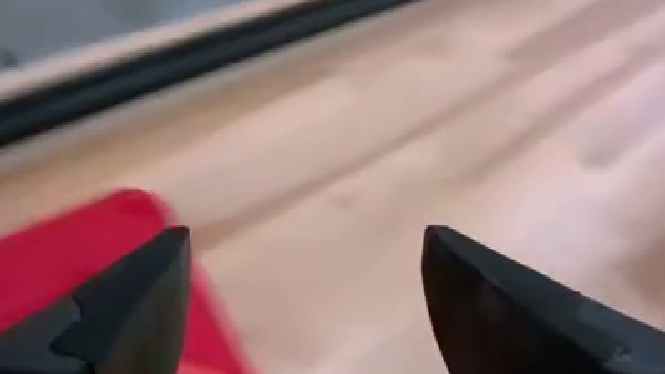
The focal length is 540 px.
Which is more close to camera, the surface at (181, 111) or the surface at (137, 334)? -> The surface at (137, 334).
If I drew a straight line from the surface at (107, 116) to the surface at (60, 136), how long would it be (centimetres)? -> 2.8 centimetres.
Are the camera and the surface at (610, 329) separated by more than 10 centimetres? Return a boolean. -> False
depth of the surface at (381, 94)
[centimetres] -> 37.1 centimetres.
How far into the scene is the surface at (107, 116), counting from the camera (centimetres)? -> 28.5 centimetres.
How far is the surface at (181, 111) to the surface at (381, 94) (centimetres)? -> 13.9 centimetres.
